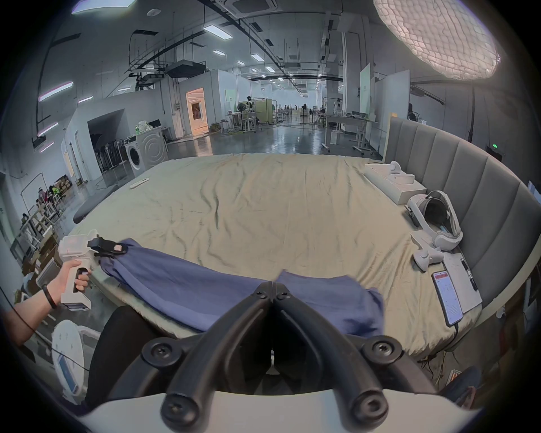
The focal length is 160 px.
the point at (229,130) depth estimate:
556 cm
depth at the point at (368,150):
307 cm
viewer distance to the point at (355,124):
261 cm
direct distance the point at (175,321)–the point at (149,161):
288 cm
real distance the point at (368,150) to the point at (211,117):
609 cm
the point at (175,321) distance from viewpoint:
24 cm
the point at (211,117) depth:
571 cm
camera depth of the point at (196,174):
85 cm
